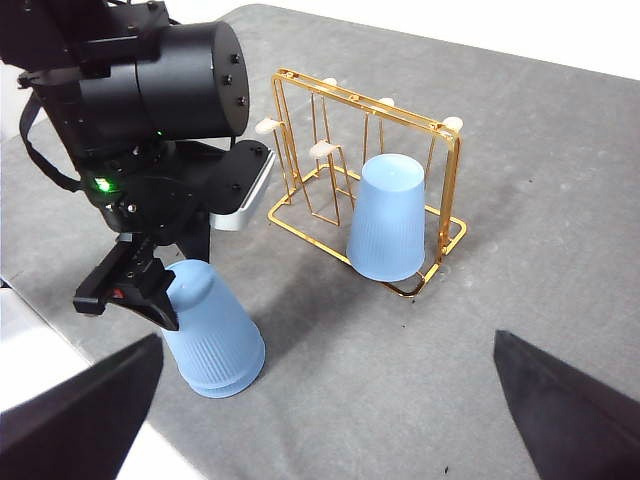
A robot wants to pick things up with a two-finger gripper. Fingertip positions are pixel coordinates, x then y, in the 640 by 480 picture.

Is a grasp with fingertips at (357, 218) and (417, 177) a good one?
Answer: No

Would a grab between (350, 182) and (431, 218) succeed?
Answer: Yes

